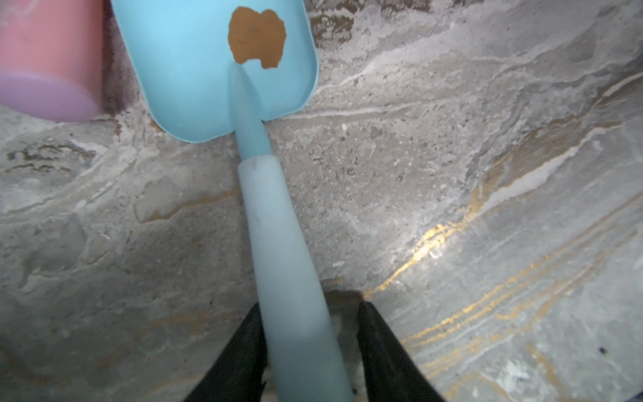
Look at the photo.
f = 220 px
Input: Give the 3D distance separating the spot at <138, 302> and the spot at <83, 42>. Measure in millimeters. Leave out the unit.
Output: 97
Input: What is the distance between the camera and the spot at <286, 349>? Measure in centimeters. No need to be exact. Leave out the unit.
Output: 7
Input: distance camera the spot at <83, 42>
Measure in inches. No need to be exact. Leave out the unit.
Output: 3
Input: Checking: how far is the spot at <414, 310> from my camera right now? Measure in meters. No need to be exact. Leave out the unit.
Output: 0.10
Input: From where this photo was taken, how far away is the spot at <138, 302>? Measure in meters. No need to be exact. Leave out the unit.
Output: 0.10
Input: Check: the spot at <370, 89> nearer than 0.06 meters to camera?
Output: No.
